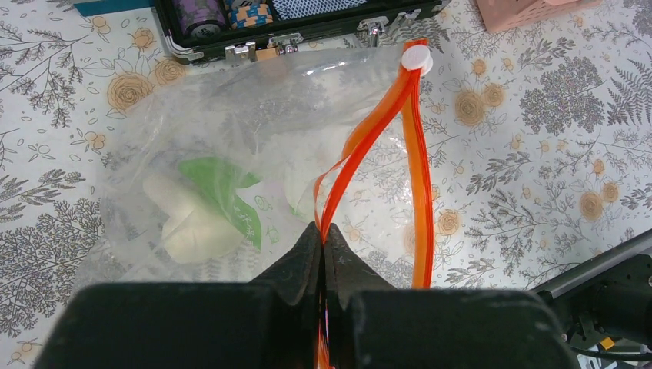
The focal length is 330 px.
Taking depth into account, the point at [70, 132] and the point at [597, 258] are 0.615 meters apart.
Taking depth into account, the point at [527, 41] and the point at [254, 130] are 0.377 meters apart.
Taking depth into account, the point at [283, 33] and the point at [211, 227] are 0.194 meters apart.
